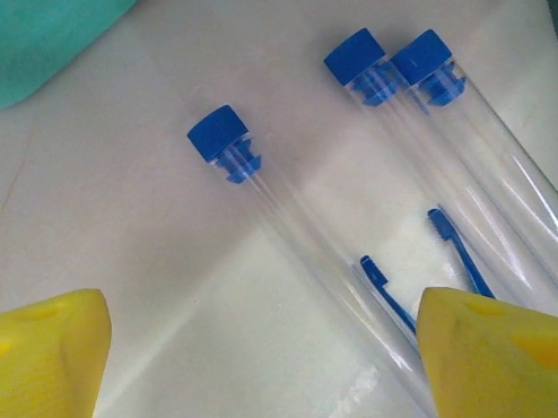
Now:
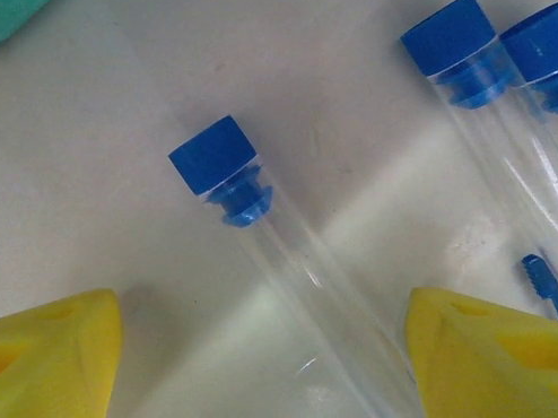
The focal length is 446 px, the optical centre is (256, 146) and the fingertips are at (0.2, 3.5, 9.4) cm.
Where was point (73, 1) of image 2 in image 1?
[108, 42]
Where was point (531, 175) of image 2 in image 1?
[424, 152]
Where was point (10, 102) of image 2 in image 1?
[55, 117]
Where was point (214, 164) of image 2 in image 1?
[216, 138]
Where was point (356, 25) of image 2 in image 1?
[294, 54]
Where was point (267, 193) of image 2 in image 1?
[257, 157]
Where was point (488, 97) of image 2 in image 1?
[386, 95]
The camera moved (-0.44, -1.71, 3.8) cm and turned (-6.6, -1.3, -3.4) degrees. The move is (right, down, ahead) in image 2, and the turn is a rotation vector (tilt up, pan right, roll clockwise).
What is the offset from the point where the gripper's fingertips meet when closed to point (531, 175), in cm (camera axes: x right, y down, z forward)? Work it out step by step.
Same point in image 1: (424, 152)
Lens distortion: small
Corrected for the turn = (424, 152) rotated by (6.6, 1.3, 3.4) degrees = (437, 111)
Parallax in x = 437 - 531 = -94 px
Pixels from centre = 437 - 256 = 181 px
Depth = (focal length × move right - pixels from centre × move ahead) / parallax = (446 × (-0.44) - 181 × 3.8) / (-94) = (-196.24 - 687.8) / (-94) = -884.04 / (-94) = 9.4 cm
Right of the camera = (x - centre x) × depth / focal length = (531 - 256) × 9.4 / 446 = 5.8 cm
Down from the camera = (y - centre y) × depth / focal length = (175 - 146) × 9.4 / 446 = 0.6 cm
From the fingertips = (right, down, depth) - fingertips = (5.8, 0.6, 9.4) - (0.2, 3.5, 9.4) = (5.6, -2.9, 0.0) cm
Between the fingers? no
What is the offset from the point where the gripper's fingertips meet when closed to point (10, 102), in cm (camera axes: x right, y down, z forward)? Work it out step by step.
Same point in image 1: (55, 117)
Lens distortion: small
Corrected for the turn = (55, 117) rotated by (6.6, 1.3, 3.4) degrees = (68, 54)
Parallax in x = 68 - 10 = 58 px
Pixels from centre = 68 - 256 = -188 px
Depth = (focal length × move right - pixels from centre × move ahead) / parallax = (446 × (-0.44) - (-188) × 3.8) / 58 = (-196.24 - (-714.4)) / 58 = 518.16 / 58 = 8.9 cm
Right of the camera = (x - centre x) × depth / focal length = (10 - 256) × 8.9 / 446 = -4.9 cm
Down from the camera = (y - centre y) × depth / focal length = (102 - 146) × 8.9 / 446 = -0.9 cm
From the fingertips = (right, down, depth) - fingertips = (-4.9, -0.9, 8.9) - (0.2, 3.5, 9.4) = (-5.1, -4.4, -0.5) cm
Between the fingers? no
